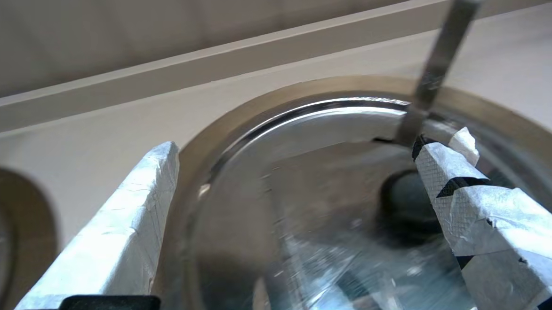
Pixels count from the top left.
Which one is more in the foreground, pixel (237, 284) or pixel (112, 115)? pixel (237, 284)
Which one is more in the foreground, pixel (91, 279) or pixel (485, 29)? pixel (91, 279)
Which one is more in the foreground, pixel (117, 78) or pixel (202, 307)? pixel (202, 307)
what depth is pixel (327, 104) at
Answer in m. 0.261 metres
